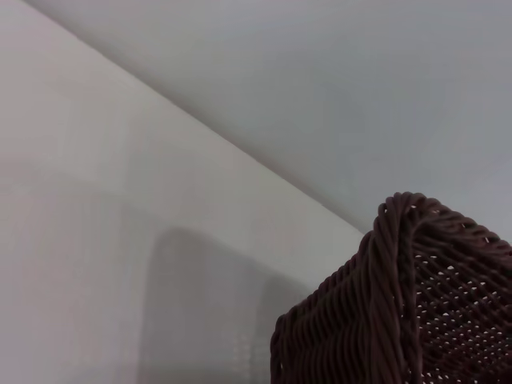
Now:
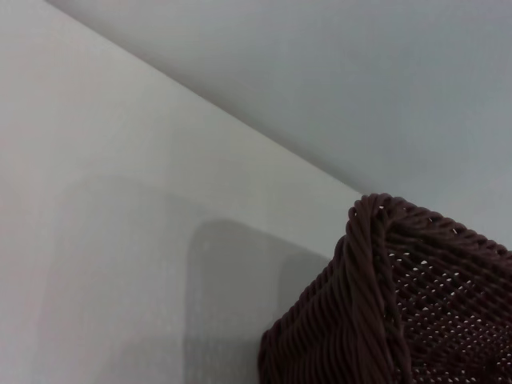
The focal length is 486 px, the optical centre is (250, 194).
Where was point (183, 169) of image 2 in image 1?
[178, 183]
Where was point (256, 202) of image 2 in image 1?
[239, 214]
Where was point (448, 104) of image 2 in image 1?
[405, 135]
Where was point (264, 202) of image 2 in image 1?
[246, 215]
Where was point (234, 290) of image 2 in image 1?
[222, 290]
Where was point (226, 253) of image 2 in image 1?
[214, 257]
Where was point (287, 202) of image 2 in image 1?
[265, 215]
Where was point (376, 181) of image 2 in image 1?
[342, 200]
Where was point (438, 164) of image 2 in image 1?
[396, 187]
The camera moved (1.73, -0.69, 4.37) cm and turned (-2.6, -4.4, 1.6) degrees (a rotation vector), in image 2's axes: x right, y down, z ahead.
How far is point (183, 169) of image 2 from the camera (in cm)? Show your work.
In image 1: (178, 183)
Lens distortion: small
With the camera's turn undone = (178, 183) rotated by (2.6, 4.4, -1.6) degrees = (215, 163)
Parallax in x = 215 - 183 = 32 px
Pixels from centre = 215 - 250 = -35 px
Depth = (focal length * move right - pixels from centre * move ahead) / parallax = (486 * 1.73 - (-35) * 4.37) / 32 = (840.78 - (-152.95)) / 32 = 993.73 / 32 = 31.1 cm
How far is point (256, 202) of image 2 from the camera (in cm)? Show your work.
In image 1: (239, 214)
Lens distortion: small
With the camera's turn undone = (239, 214) rotated by (2.6, 4.4, -1.6) degrees = (277, 192)
Parallax in x = 277 - 256 = 21 px
Pixels from centre = 277 - 250 = 27 px
Depth = (focal length * move right - pixels from centre * move ahead) / parallax = (486 * 1.73 - 27 * 4.37) / 21 = (840.78 - 117.99) / 21 = 722.79 / 21 = 34.4 cm
